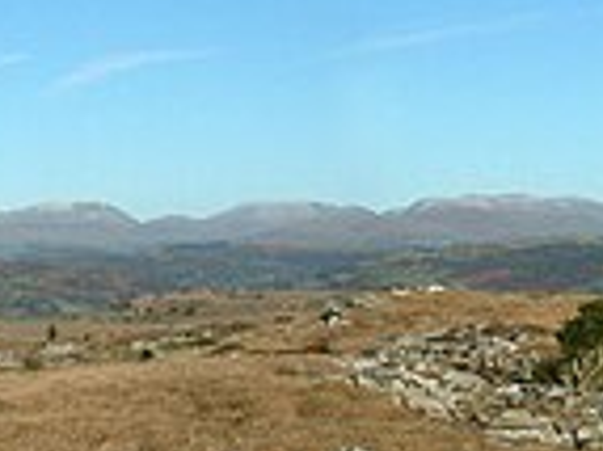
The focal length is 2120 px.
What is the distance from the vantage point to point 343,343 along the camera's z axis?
214 feet

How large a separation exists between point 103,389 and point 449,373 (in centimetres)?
1001

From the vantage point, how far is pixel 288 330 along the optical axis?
74.7 m

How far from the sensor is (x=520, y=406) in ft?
143

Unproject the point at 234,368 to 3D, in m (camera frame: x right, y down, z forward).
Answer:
(-1.61, 3.51, 52.23)

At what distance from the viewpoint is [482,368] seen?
55332mm

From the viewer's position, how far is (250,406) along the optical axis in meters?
42.7

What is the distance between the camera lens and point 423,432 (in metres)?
38.0

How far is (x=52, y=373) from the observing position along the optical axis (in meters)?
55.9

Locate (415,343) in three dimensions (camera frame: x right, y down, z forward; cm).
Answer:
(346, 353, 6368)

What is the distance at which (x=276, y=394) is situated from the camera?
44.8 metres

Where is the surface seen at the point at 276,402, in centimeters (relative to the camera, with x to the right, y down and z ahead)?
(-48, 358, 4316)

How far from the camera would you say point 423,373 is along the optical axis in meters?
52.7

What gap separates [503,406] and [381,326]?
29496mm
